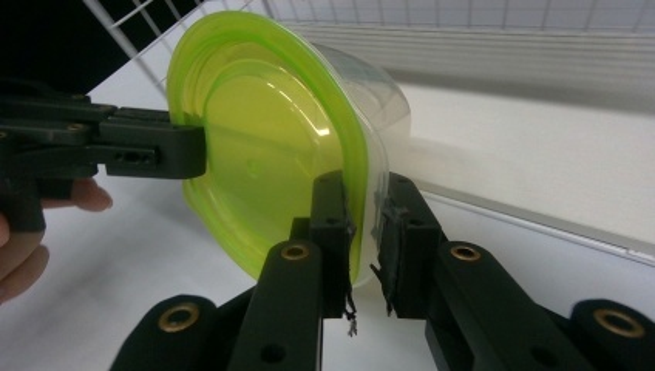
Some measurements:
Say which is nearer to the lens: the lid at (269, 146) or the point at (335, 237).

the point at (335, 237)

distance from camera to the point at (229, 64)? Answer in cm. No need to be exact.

around 13 centimetres

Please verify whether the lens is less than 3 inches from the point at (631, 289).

no

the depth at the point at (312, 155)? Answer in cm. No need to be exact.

around 12 centimetres

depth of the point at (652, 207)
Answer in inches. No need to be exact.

around 6 inches

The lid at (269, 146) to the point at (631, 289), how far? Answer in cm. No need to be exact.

around 17 centimetres

